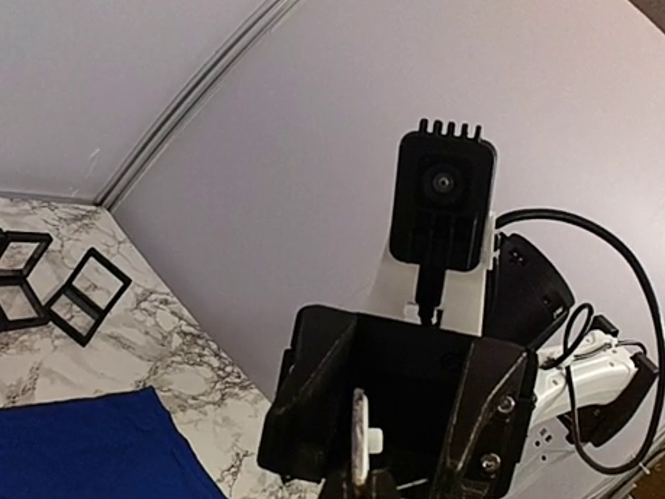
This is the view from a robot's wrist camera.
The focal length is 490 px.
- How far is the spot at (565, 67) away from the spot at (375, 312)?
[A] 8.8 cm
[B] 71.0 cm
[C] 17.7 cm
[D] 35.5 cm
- B
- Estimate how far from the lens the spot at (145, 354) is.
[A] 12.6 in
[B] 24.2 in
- B
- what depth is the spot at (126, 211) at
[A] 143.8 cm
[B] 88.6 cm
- B
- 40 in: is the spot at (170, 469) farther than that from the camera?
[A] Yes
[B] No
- B
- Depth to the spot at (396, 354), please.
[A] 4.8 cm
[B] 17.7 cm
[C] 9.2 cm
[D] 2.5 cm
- B
